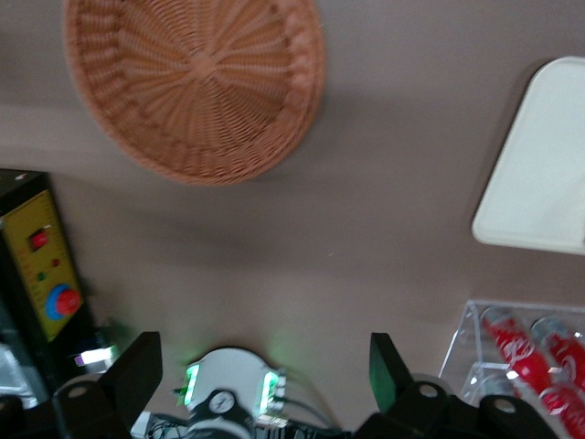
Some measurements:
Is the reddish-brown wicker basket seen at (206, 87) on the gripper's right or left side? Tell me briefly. Confirmed: left.
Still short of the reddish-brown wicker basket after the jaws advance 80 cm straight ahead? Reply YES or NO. NO
